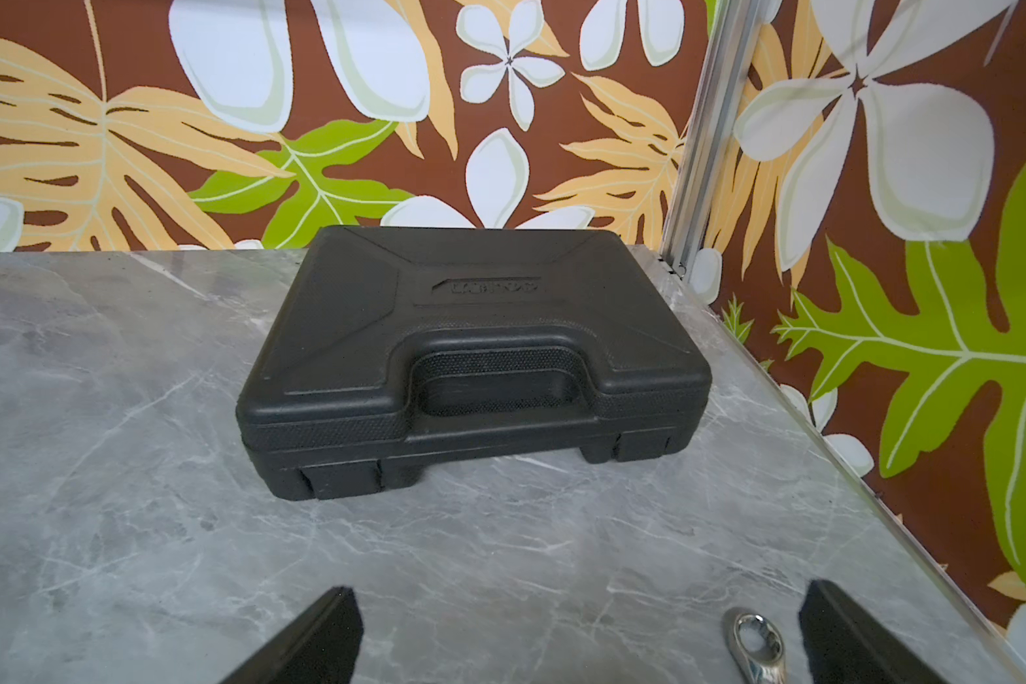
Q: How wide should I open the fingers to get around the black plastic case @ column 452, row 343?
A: Around 22.3cm.
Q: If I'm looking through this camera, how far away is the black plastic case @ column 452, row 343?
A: Around 23.5cm.
